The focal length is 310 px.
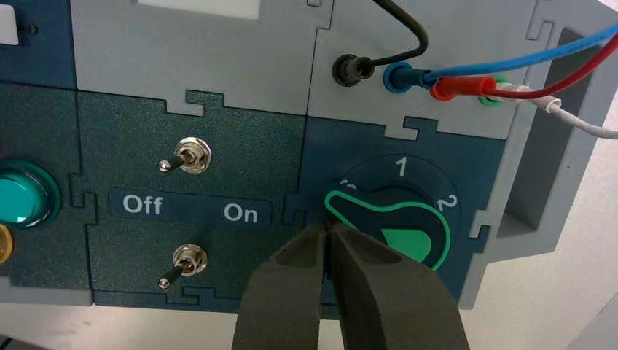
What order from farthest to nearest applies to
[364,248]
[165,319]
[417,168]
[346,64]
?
[165,319] > [417,168] > [346,64] > [364,248]

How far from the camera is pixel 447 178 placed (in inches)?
6.02

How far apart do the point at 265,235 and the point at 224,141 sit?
0.165 feet

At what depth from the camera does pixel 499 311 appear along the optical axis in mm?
291

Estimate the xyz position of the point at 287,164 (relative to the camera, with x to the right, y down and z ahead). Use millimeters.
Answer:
(-9, -5, 145)

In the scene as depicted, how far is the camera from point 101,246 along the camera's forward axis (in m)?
0.150

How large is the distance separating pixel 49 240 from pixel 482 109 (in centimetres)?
21.4

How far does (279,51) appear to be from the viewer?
0.132 metres

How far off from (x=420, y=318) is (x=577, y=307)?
0.350m

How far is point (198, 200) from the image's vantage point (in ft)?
0.480

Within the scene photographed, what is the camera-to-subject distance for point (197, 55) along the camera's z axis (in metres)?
0.130

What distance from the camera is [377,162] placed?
14.8 centimetres

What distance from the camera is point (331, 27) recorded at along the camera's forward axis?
0.428ft

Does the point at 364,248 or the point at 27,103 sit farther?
the point at 27,103

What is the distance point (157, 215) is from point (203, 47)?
0.080m

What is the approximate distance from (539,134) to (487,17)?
0.073 meters

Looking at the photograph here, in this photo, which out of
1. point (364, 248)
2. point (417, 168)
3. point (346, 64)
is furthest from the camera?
point (417, 168)

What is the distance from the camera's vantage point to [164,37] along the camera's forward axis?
12.7 cm

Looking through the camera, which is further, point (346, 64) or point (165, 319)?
point (165, 319)

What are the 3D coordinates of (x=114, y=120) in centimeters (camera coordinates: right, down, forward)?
(-8.4, -2.4, 13.4)

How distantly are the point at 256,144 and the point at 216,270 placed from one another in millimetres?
68

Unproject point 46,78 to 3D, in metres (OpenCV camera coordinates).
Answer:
(-0.108, -0.041, 0.128)
